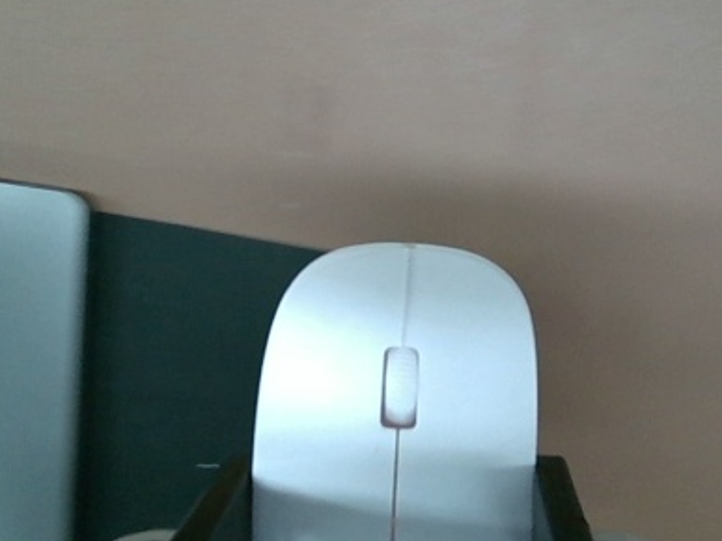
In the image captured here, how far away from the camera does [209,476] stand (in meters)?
0.360

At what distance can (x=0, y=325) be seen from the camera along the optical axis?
13.75 inches

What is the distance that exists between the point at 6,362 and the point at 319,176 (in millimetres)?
170

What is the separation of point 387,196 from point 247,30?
9.4cm

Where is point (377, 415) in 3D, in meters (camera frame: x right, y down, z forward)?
(0.004, 0.029, 0.148)

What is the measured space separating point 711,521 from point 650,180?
160 millimetres

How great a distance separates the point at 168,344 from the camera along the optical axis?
34.8 cm

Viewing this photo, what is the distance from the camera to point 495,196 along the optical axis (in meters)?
0.307

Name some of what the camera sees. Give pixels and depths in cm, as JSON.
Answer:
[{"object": "glossy white oval mouse", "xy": [392, 454], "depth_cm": 14.8}]

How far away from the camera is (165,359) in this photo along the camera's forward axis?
0.350 meters

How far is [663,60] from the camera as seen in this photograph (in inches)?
11.08

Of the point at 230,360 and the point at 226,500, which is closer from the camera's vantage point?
the point at 226,500

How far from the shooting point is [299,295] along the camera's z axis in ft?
0.509

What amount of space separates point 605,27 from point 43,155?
256mm

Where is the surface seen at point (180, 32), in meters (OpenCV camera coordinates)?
(-0.078, -0.104, 0.317)

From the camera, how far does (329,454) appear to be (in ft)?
0.491

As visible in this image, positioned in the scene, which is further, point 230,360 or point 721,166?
point 230,360

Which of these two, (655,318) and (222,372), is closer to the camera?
(655,318)
